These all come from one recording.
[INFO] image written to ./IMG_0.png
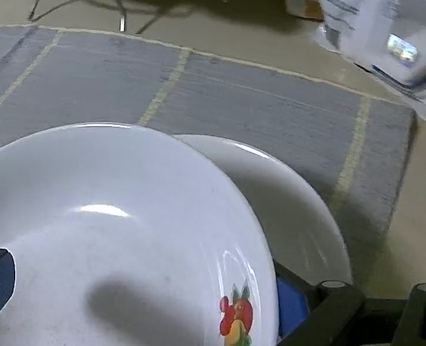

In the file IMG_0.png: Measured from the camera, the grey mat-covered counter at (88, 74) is 35 cm away.
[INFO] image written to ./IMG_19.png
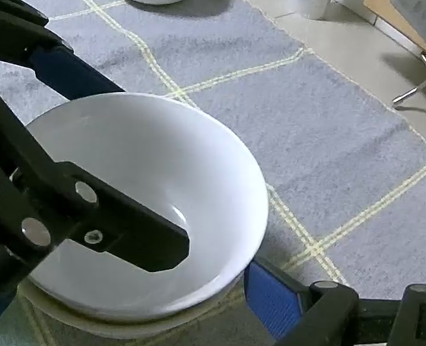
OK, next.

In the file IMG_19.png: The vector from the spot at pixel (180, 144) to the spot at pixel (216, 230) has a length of 4 cm.
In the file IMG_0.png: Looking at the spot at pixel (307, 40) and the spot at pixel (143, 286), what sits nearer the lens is the spot at pixel (143, 286).
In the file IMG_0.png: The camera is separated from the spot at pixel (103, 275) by 16 cm.
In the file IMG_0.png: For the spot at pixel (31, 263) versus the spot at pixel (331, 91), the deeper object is the spot at pixel (331, 91).
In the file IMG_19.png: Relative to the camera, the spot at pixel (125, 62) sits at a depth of 34 cm.
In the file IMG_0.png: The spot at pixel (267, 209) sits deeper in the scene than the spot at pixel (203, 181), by 6 cm.
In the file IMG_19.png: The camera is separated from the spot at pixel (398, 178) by 30 cm.
